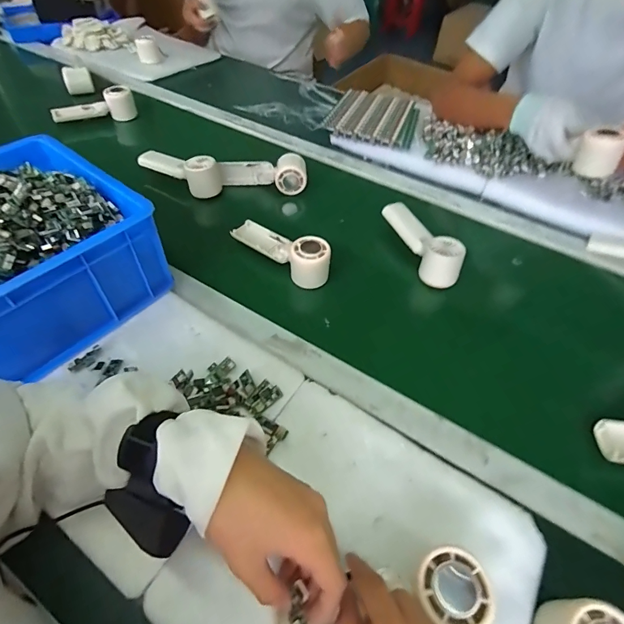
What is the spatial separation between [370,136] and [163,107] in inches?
19.39

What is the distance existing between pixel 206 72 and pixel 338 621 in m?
1.212

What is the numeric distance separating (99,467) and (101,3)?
4.663 feet

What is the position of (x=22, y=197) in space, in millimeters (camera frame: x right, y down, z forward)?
(-305, -122, 396)

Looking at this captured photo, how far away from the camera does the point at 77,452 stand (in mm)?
284

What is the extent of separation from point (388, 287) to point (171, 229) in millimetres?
406

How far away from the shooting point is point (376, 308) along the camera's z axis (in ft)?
2.035

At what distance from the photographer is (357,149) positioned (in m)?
0.775

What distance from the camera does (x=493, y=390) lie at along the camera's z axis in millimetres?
565

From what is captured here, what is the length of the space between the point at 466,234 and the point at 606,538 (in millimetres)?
507

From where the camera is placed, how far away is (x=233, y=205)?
0.697 metres

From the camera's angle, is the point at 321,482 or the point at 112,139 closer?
the point at 321,482

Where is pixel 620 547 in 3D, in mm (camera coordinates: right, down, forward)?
(287, 217, 364)

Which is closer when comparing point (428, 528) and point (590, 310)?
point (428, 528)

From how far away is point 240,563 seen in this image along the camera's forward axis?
25.4 centimetres

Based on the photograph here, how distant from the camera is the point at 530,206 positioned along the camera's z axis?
0.689m

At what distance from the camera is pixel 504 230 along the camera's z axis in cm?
69.0

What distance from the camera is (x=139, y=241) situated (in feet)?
1.391

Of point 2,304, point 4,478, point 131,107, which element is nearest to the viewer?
point 4,478

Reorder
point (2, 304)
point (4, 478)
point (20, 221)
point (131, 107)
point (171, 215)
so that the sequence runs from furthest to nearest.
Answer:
1. point (131, 107)
2. point (171, 215)
3. point (20, 221)
4. point (2, 304)
5. point (4, 478)

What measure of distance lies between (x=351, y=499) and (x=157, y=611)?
18.1cm

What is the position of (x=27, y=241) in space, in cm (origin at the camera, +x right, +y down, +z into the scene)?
(-28.0, -7.0, 37.1)

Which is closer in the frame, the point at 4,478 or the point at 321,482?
the point at 4,478
